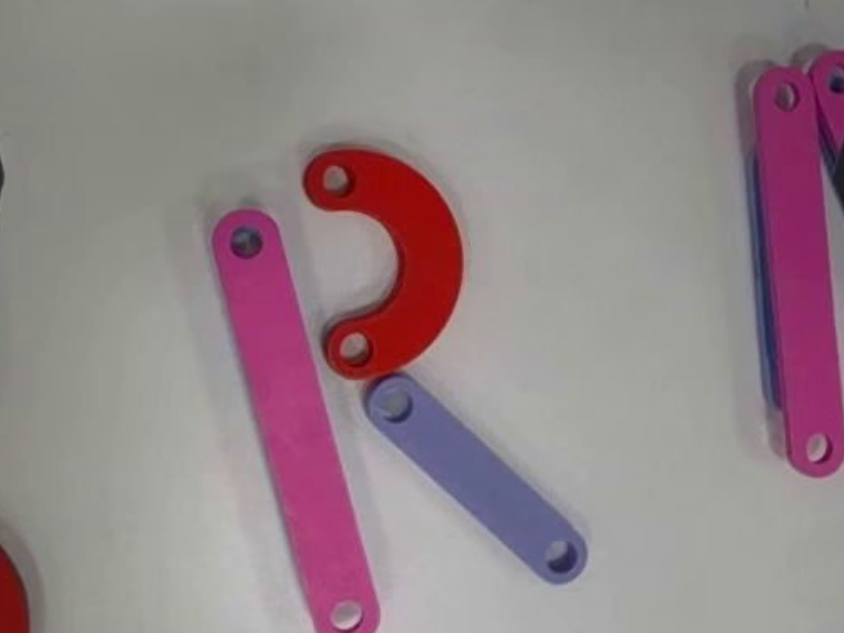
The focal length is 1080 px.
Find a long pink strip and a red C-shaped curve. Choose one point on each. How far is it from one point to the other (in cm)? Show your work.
Long pink strip: at (789, 149), depth ≈ 34.1 cm
Red C-shaped curve: at (364, 183), depth ≈ 32.3 cm
Difference in the image plane ≈ 13.5 cm
Depth difference = 34.1 - 32.3 = 1.8 cm
Straight-line distance = √(difference in the image plane² + depth difference²) = √(13.5² + 1.8²) = 13.6 cm
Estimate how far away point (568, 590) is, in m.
0.337
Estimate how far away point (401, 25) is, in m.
0.331
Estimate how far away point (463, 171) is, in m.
0.334
